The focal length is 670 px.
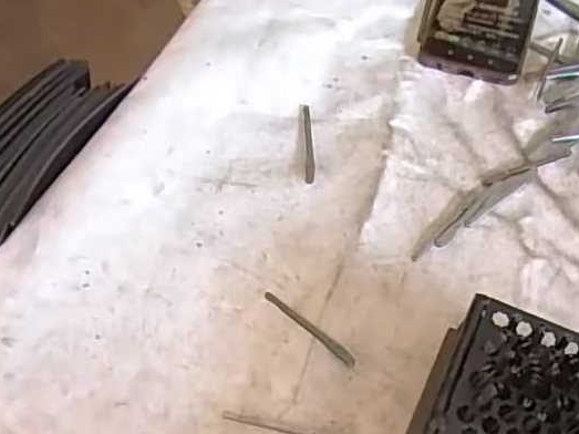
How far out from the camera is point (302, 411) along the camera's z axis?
0.362 meters

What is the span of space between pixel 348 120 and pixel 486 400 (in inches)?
9.17

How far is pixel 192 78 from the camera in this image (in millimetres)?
491

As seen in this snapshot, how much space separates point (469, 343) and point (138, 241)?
21.4 centimetres

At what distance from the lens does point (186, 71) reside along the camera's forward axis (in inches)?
19.41

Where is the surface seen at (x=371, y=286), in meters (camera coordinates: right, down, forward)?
(0.049, 0.042, 0.400)

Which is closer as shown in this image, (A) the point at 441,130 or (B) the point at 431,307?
(B) the point at 431,307

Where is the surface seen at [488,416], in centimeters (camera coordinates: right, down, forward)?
(9.0, 9.0, 29.7)

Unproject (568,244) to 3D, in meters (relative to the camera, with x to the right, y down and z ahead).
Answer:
(0.178, 0.017, 0.417)

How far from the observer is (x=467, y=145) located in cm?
45.9

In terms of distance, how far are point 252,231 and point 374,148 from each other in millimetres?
102

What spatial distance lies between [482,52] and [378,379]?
0.265 metres

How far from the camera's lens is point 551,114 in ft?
1.552

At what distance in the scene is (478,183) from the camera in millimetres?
442

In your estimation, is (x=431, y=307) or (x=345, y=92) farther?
(x=345, y=92)

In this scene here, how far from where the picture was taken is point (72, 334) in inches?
15.33

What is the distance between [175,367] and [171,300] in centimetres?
4.2

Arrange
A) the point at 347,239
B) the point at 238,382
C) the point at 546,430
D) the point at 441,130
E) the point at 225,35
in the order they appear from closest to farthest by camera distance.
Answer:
the point at 546,430
the point at 238,382
the point at 347,239
the point at 441,130
the point at 225,35

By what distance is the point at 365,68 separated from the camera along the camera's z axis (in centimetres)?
49.8

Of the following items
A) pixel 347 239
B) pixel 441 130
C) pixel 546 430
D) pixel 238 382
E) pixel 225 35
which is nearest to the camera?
pixel 546 430

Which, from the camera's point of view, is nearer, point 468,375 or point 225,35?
point 468,375

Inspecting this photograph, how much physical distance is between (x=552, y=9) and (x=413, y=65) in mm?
134

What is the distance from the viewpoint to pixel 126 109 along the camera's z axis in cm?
47.7
